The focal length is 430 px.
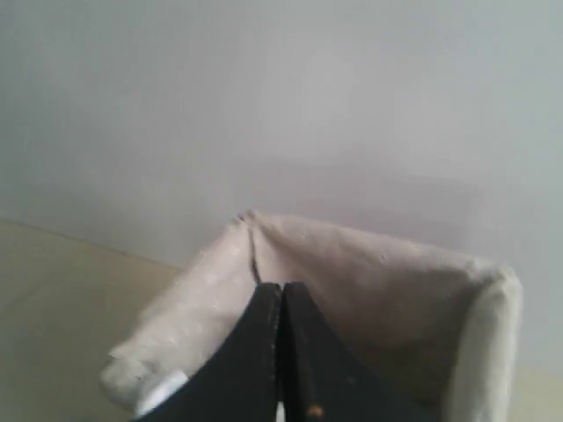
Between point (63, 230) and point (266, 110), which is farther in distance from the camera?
point (63, 230)

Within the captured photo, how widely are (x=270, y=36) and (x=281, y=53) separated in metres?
0.020

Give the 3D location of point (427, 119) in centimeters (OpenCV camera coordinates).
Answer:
(14.7, -7.4, 43.6)

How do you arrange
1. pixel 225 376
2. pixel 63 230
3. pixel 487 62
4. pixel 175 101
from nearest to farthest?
1. pixel 225 376
2. pixel 487 62
3. pixel 175 101
4. pixel 63 230

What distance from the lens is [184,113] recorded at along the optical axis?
541 millimetres

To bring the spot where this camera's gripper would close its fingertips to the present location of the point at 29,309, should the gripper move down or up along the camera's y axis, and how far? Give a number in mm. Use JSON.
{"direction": "down", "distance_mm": 136}

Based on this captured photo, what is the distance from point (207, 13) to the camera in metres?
0.459

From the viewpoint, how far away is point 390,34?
40.5 centimetres

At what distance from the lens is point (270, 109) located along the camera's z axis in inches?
19.40

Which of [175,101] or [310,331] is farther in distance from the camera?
[175,101]

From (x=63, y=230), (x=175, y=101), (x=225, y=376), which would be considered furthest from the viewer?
(x=63, y=230)

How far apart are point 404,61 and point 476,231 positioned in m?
0.212

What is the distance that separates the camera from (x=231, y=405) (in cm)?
6.4

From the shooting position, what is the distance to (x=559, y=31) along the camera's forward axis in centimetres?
35.7

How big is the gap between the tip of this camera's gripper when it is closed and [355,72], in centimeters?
35.8

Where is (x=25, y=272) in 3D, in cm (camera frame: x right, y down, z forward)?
(-40.3, 12.5, 69.4)

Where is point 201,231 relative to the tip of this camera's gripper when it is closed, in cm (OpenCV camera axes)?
(-11.8, 2.6, 53.3)

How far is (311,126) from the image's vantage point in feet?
1.596

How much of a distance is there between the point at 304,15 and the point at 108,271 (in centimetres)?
49.0

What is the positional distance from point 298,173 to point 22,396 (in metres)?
0.418

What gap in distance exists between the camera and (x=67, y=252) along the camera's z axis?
72.7cm

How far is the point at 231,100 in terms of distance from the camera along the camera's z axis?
505 millimetres

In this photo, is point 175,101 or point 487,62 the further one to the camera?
point 175,101

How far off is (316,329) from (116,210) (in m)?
0.663

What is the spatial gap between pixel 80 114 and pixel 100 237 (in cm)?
24.0

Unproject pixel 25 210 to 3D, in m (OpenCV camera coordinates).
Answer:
(-0.457, 0.031, 0.787)

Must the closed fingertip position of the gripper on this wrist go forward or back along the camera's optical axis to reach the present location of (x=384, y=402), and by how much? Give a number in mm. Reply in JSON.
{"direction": "back", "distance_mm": 55}
